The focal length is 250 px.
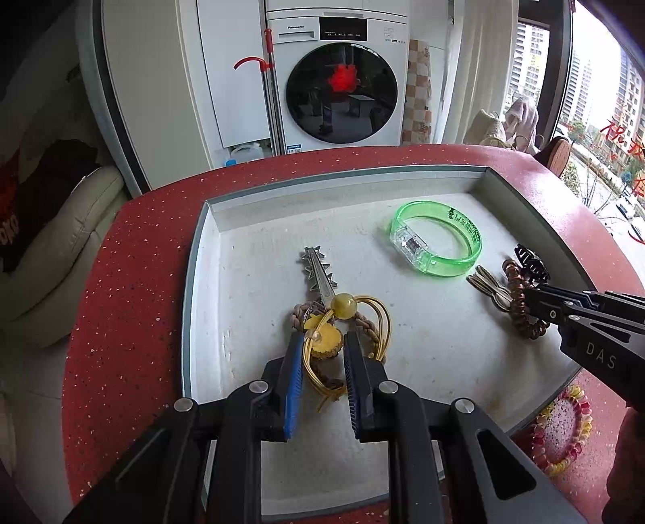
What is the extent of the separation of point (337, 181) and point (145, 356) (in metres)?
0.20

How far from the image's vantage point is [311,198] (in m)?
0.20

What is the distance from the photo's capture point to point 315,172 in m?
0.27

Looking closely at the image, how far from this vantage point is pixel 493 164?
296 millimetres

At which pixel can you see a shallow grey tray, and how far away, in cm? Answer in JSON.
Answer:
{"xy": [209, 225], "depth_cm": 18.0}

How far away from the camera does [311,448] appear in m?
0.10

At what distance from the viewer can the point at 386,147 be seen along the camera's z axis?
1.026 ft

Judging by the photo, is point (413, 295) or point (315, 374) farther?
point (413, 295)

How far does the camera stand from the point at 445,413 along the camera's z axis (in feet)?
0.22

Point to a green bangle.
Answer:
(437, 242)

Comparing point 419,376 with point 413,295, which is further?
point 413,295

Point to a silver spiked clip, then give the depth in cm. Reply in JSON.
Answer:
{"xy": [318, 270], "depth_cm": 16.5}

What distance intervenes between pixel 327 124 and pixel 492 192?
3.144 ft

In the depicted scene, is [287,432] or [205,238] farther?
[205,238]

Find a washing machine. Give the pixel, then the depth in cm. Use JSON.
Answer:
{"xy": [342, 80], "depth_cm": 80.3}

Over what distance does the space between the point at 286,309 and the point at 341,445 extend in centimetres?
8.8

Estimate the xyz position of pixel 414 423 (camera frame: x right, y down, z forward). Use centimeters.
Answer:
(2.6, 4.2, 5.9)

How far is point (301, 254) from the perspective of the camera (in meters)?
0.18

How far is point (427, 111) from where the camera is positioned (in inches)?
39.46

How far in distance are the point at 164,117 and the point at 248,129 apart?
451 mm

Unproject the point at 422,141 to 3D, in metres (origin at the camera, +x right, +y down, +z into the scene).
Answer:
(0.527, -0.729, 1.138)
